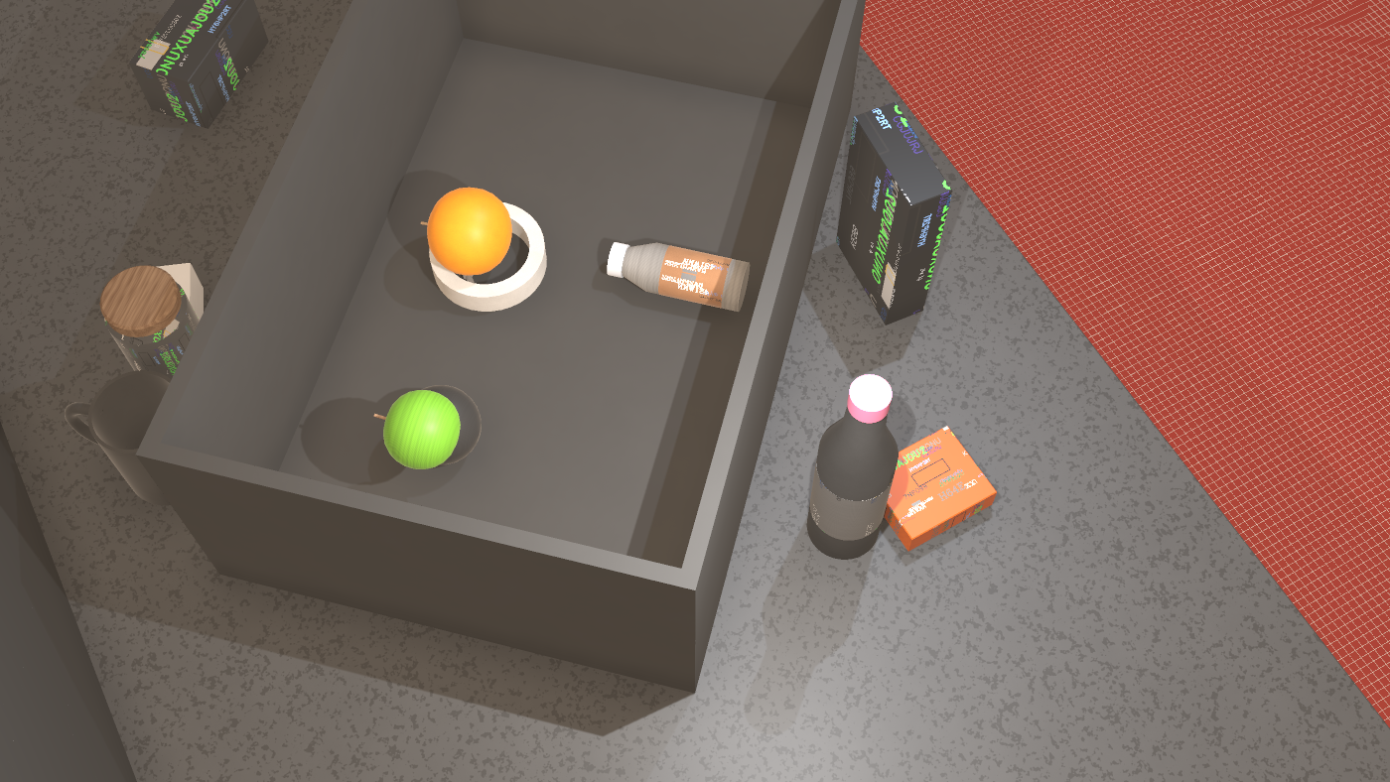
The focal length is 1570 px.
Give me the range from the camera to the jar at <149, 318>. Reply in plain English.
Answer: 4.0ft from the camera.
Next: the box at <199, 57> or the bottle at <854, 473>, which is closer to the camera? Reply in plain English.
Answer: Going with the bottle.
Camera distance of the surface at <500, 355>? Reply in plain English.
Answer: Roughly 4.5ft from the viewpoint.
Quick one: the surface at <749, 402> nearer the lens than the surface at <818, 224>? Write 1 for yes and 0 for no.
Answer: 1
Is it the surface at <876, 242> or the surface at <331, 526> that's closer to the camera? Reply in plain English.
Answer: Pretty sure it's the surface at <331, 526>.
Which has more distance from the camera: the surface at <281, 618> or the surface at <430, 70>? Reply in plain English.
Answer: The surface at <430, 70> is farther.
